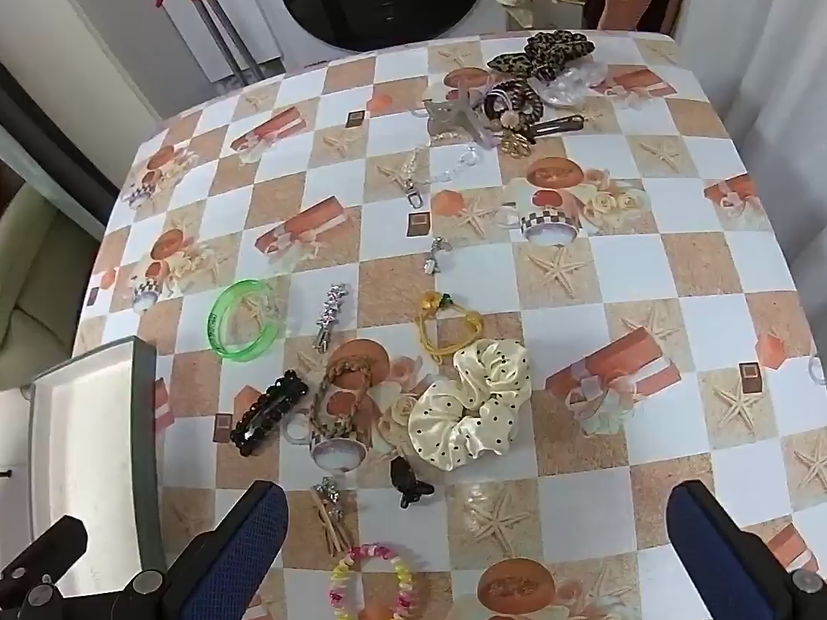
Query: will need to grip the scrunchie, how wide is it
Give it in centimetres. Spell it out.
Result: six centimetres
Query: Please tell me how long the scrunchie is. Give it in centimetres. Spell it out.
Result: ten centimetres
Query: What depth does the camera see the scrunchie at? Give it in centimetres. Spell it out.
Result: twenty-nine centimetres
